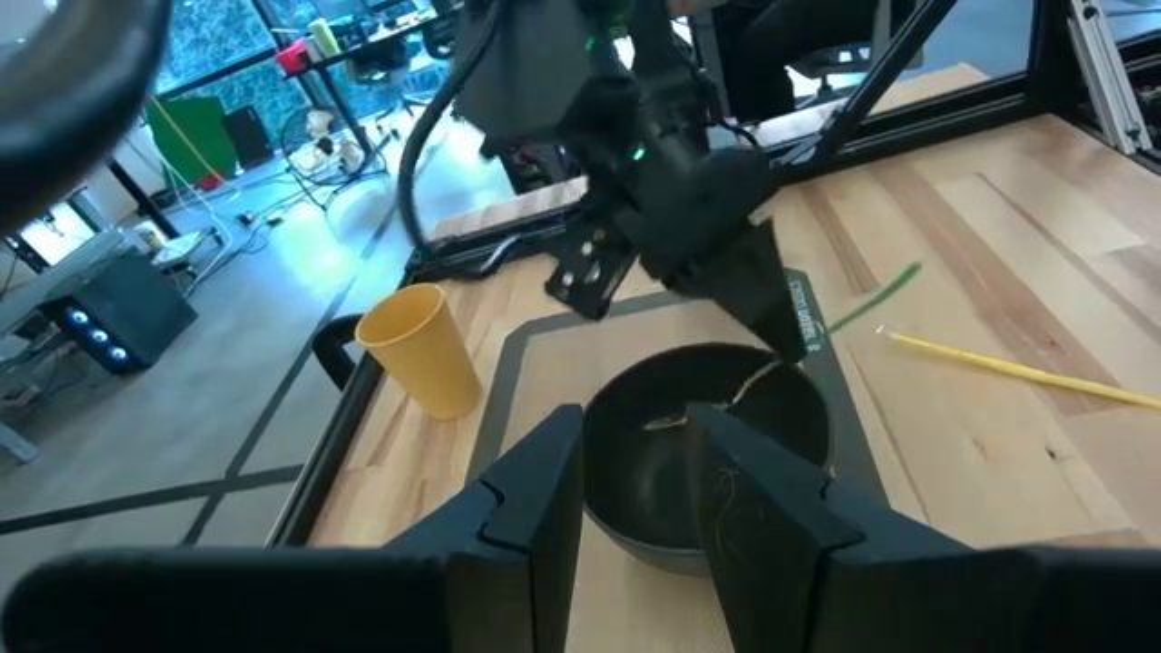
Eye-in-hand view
Input: So which is further, the yellow cup located at (409,334) or the bowl?
Output: The yellow cup.
Input: How much is the width of the yellow cup located at (409,334)?
Output: Approx. 71 mm.
Input: Next: overall length of the yellow cup located at (409,334).
Output: Approx. 122 mm.
